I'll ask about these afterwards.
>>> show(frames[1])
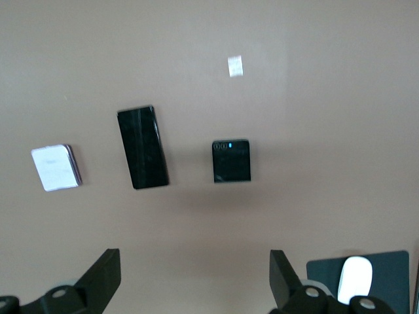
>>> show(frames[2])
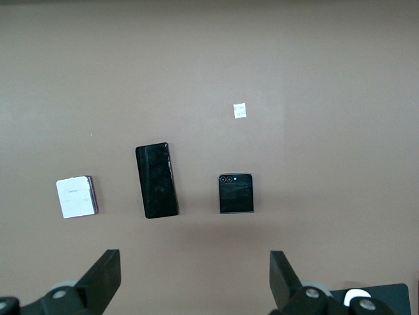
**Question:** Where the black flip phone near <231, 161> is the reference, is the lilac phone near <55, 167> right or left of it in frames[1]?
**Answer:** left

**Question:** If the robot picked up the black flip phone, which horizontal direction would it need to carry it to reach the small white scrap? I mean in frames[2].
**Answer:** right

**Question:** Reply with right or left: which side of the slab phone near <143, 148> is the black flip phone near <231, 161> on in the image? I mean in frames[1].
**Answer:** right

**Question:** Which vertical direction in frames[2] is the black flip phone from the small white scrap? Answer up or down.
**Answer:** down

